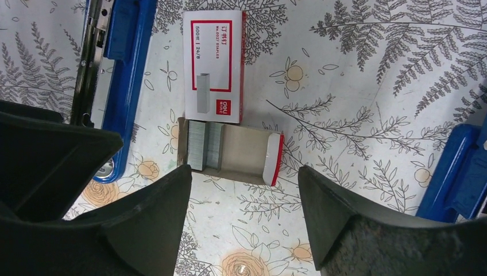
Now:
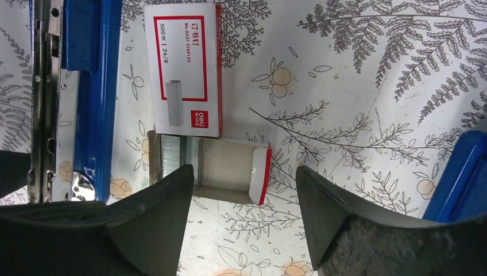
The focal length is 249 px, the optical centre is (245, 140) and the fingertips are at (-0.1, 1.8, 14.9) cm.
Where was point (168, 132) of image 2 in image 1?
[196, 118]
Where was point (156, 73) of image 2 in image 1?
[189, 67]
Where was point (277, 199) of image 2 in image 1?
[287, 183]
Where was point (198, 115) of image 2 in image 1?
[223, 104]
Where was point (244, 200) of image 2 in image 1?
[258, 183]
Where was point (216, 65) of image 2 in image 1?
[240, 62]
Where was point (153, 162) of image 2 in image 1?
[180, 145]
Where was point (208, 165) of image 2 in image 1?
[227, 149]
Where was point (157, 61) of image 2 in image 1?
[191, 57]
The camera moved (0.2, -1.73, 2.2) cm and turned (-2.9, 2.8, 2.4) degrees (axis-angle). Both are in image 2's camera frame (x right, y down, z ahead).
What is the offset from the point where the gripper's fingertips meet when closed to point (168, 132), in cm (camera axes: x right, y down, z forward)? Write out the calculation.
Match in image 1: (196, 118)
Lens distortion: small
With the camera's turn undone = (196, 118) rotated by (2.9, -2.8, -2.4) degrees = (182, 107)
Disparity in y = 107 - 132 = -25 px
Pixels from centre = 107 - 140 = -33 px
Depth = (focal length * move down - pixels from centre * move ahead) / disparity = (249 * (-1.73) - (-33) * 2.2) / (-25) = (-430.77 - (-72.6)) / (-25) = -358.17 / (-25) = 14.3 cm
Right of the camera = (x - centre x) * depth / focal length = (168 - 245) * 14.3 / 249 = -4.4 cm
Down from the camera = (y - centre y) * depth / focal length = (132 - 140) * 14.3 / 249 = -0.5 cm
From the fingertips = (right, down, depth) - fingertips = (-4.4, -0.5, 14.3) - (-0.1, 1.8, 14.9) = (-4.3, -2.3, -0.6) cm
Between the fingers? no
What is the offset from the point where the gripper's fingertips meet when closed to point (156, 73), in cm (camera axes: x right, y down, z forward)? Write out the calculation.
Match in image 1: (189, 67)
Lens distortion: small
With the camera's turn undone = (189, 67) rotated by (2.9, -2.8, -2.4) degrees = (172, 55)
Disparity in y = 55 - 73 = -18 px
Pixels from centre = 55 - 140 = -85 px
Depth = (focal length * move down - pixels from centre * move ahead) / disparity = (249 * (-1.73) - (-85) * 2.2) / (-18) = (-430.77 - (-187)) / (-18) = -243.77 / (-18) = 13.5 cm
Right of the camera = (x - centre x) * depth / focal length = (156 - 245) * 13.5 / 249 = -4.8 cm
Down from the camera = (y - centre y) * depth / focal length = (73 - 140) * 13.5 / 249 = -3.6 cm
From the fingertips = (right, down, depth) - fingertips = (-4.8, -3.6, 13.5) - (-0.1, 1.8, 14.9) = (-4.7, -5.4, -1.4) cm
Between the fingers? no
